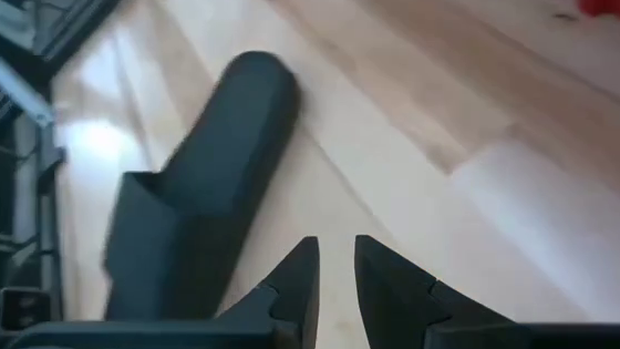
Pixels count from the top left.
1. Work out how far the slide at pixel (198, 195) is from the camera's viewpoint. Answer in centimetres. Just the number.
24.8
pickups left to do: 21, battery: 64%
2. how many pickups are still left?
there are 21 pickups left to do.
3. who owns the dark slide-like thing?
can't tell from the photo
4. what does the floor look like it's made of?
wood, or something wood-look
5. Camera distance of point (487, 32)? Answer in centimetres. Just the number.
23.0
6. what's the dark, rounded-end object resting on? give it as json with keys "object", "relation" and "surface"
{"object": "dark rounded-end object", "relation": "on", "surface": "floor"}
7. I want to know how far the slide at pixel (198, 195) is from point (351, 1). Answer in centimetres. Just the number.
19.3
